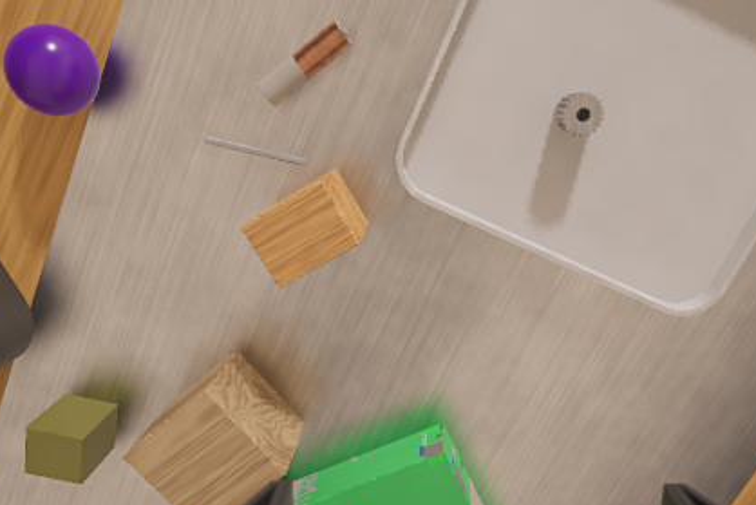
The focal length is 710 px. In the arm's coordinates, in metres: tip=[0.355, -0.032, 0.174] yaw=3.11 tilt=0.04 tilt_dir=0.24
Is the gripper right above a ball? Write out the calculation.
Ball: at (51, 69)
Spot straight below the gripper: (449, 232)
Gap right in the picture ≈ -0.187 m
Gap up in the picture ≈ 0.081 m
Picture right, in the arm's axes = (cos(yaw), sin(yaw)) = (cos(3.11), sin(3.11)) = (-1.000, 0.032)
Picture up, in the arm's axes = (-sin(yaw), cos(yaw)) = (-0.032, -1.000)
Move = gap right × picture right + gap up × picture up = -0.187 × (-1.000, 0.032) + 0.081 × (-0.032, -1.000) = (0.184, -0.087) m
New position = tip + move = (0.355, -0.032) + (0.184, -0.087) = (0.539, -0.119) m
Distance to move = √(0.184² + (-0.087)²) = 0.204 m
Lined up (within 0.02 m)? 0.204 ≥ 0.02, so no
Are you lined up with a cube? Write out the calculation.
Cube: at (217, 444)
Spot straight below the gripper: (449, 232)
Gap right in the picture ≈ -0.117 m
Gap up in the picture ≈ -0.101 m
Picture right, in the arm's axes = (cos(yaw), sin(yaw)) = (cos(3.11), sin(3.11)) = (-1.000, 0.032)
Picture up, in the arm's axes = (-sin(yaw), cos(yaw)) = (-0.032, -1.000)
Move = gap right × picture right + gap up × picture up = -0.117 × (-1.000, 0.032) + (-0.101) × (-0.032, -1.000) = (0.120, 0.097) m
New position = tip + move = (0.355, -0.032) + (0.120, 0.097) = (0.475, 0.065) m
Distance to move = √(0.120² + 0.097²) = 0.154 m
Lined up (within 0.02 m)? 0.154 ≥ 0.02, so no
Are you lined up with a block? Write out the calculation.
Block: at (306, 228)
Spot straight below the gripper: (449, 232)
Gap right in the picture ≈ -0.068 m
Gap up in the picture ≈ 0.011 m
Picture right, in the arm's axes = (cos(yaw), sin(yaw)) = (cos(3.11), sin(3.11)) = (-1.000, 0.032)
Picture up, in the arm's axes = (-sin(yaw), cos(yaw)) = (-0.032, -1.000)
Move = gap right × picture right + gap up × picture up = -0.068 × (-1.000, 0.032) + 0.011 × (-0.032, -1.000) = (0.068, -0.013) m
New position = tip + move = (0.355, -0.032) + (0.068, -0.013) = (0.423, -0.045) m
Distance to move = √(0.068² + (-0.013)²) = 0.069 m
Lined up (within 0.02 m)? 0.069 ≥ 0.02, so no
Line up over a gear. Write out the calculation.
Gear: at (586, 114)
Spot straight below the gripper: (449, 232)
Gap right in the picture ≈ 0.065 m
Gap up in the picture ≈ 0.062 m
Picture right, in the arm's axes = (cos(yaw), sin(yaw)) = (cos(3.11), sin(3.11)) = (-1.000, 0.032)
Picture up, in the arm's axes = (-sin(yaw), cos(yaw)) = (-0.032, -1.000)
Move = gap right × picture right + gap up × picture up = 0.065 × (-1.000, 0.032) + 0.062 × (-0.032, -1.000) = (-0.067, -0.060) m
New position = tip + move = (0.355, -0.032) + (-0.067, -0.060) = (0.288, -0.092) m
Distance to move = √((-0.067)² + (-0.060)²) = 0.090 m
Lined up before the move (within 0.02 m)? 0.090 ≥ 0.02, so no
